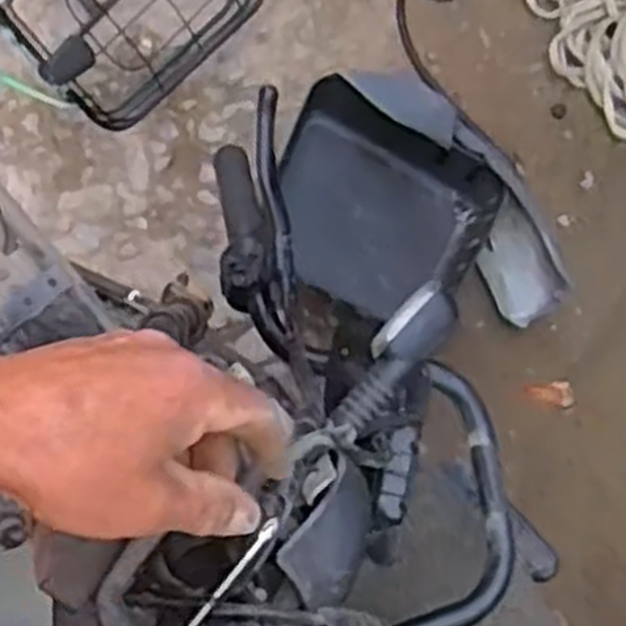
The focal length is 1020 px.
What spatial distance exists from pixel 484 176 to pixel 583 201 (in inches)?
8.01

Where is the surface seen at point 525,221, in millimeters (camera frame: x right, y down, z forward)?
(289, -125, 1416)

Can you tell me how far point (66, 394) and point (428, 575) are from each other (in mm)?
591

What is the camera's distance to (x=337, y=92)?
4.455 ft

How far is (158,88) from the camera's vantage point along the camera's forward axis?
1.433 meters

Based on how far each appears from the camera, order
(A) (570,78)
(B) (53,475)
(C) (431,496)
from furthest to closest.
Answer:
1. (A) (570,78)
2. (C) (431,496)
3. (B) (53,475)

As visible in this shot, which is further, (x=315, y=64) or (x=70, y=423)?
(x=315, y=64)

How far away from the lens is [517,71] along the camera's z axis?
1.531 metres

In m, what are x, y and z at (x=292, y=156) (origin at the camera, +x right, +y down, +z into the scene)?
(-0.030, -0.214, 1.399)

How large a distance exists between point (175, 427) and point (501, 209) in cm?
107.9

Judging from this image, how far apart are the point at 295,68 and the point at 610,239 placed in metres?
0.522

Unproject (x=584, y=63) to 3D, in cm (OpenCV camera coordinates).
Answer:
(39.9, -36.8, 153.7)

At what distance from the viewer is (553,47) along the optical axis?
60.57 inches

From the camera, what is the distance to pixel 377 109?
4.497 feet

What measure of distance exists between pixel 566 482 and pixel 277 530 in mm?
977

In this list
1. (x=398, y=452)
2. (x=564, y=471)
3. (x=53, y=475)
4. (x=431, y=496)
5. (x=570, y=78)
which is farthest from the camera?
(x=570, y=78)

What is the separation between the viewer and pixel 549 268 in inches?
54.21

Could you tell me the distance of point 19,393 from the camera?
36.2 centimetres

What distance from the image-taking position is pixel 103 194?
1417 millimetres

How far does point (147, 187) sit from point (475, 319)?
492 millimetres

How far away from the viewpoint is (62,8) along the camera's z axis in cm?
144.7

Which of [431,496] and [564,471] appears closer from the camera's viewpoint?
[431,496]

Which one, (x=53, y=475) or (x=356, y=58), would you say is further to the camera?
(x=356, y=58)
